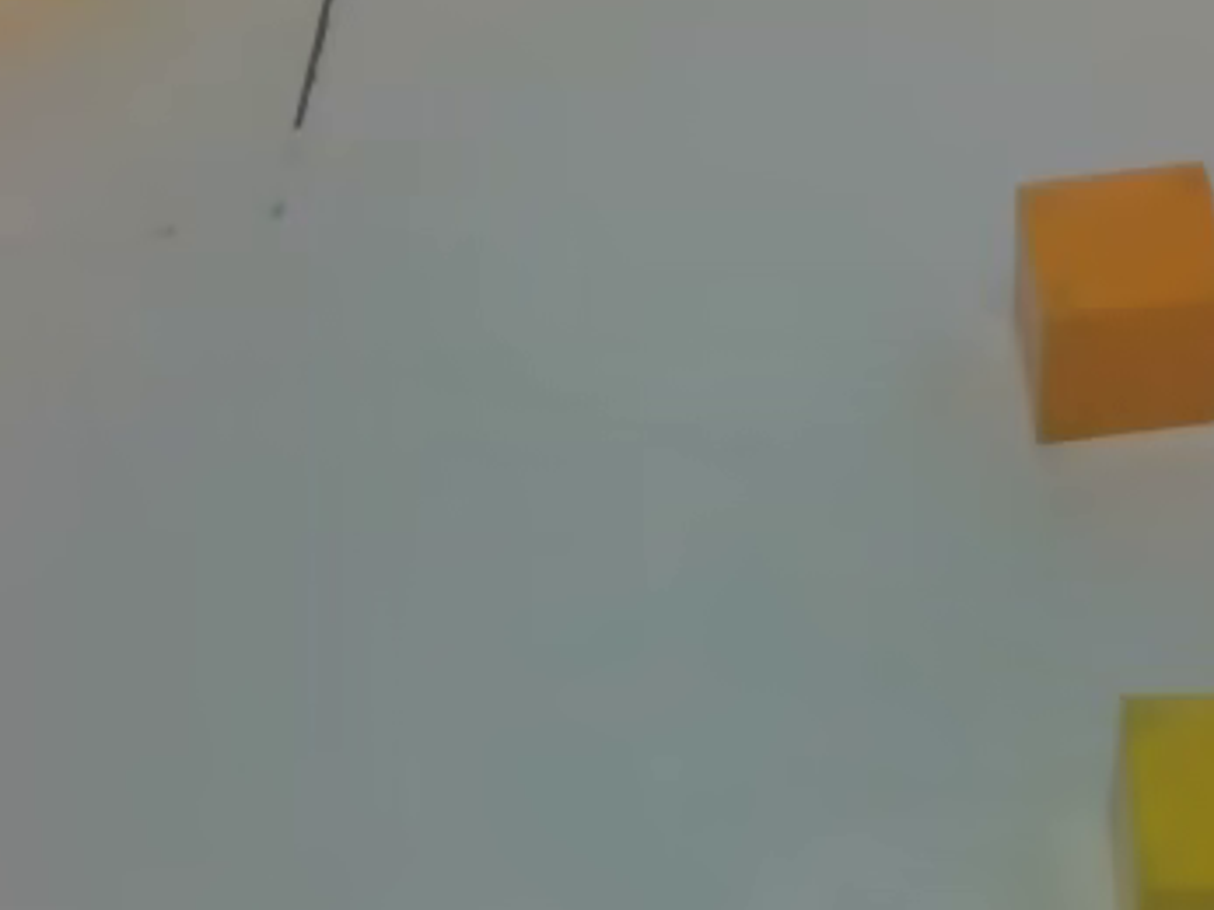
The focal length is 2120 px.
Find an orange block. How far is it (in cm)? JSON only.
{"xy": [1128, 306], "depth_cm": 41.8}
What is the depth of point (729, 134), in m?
0.517
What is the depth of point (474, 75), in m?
0.537
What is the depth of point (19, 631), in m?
0.432
